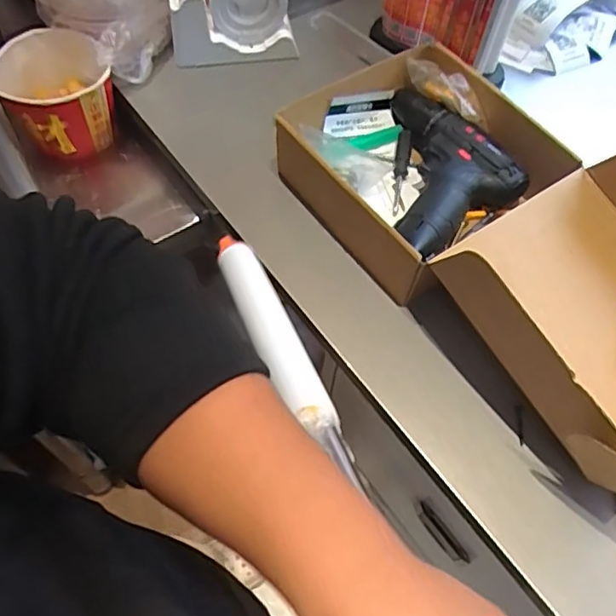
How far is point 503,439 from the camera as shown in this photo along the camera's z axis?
490mm

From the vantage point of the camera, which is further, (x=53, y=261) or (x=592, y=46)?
(x=592, y=46)

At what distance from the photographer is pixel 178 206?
2.409 feet

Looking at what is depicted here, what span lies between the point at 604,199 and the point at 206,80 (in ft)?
1.570

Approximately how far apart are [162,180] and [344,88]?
26.7 centimetres

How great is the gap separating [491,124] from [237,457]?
1.737ft

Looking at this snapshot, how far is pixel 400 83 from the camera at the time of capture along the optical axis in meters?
0.647

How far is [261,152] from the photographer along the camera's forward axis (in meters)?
0.785

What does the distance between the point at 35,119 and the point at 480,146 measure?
0.492 meters

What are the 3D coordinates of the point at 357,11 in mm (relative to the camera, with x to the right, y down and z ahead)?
(71, -426, 831)

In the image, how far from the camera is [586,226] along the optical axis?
516 millimetres

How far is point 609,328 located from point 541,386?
0.119 m

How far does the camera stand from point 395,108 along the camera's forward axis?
65.2 cm

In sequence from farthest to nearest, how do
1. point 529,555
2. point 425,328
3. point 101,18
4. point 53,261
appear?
point 101,18 > point 425,328 > point 529,555 > point 53,261

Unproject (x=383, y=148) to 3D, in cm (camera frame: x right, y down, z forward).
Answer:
(8.4, -17.7, 64.1)

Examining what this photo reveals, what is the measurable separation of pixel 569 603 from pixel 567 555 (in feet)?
0.114

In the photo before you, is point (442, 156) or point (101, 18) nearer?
point (442, 156)

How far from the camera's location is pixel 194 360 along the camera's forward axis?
0.231 metres

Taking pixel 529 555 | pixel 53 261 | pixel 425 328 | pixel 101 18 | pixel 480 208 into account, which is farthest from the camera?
pixel 101 18

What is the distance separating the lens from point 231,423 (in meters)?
0.208

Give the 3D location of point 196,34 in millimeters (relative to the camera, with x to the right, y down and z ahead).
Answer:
(-132, -323, 681)

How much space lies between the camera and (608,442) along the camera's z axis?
0.391 m
